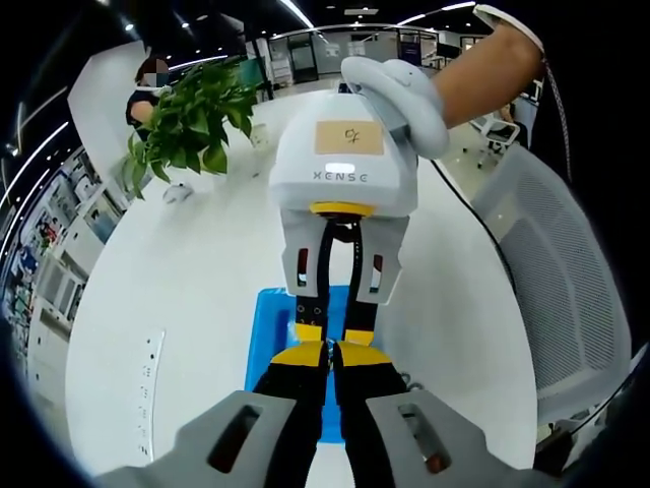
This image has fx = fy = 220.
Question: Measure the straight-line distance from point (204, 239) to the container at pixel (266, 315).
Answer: Approx. 0.264 metres

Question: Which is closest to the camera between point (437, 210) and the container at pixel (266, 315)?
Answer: The container at pixel (266, 315)

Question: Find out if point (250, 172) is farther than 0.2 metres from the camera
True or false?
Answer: True

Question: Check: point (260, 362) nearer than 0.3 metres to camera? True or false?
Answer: True

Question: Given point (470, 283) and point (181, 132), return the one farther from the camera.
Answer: Point (181, 132)

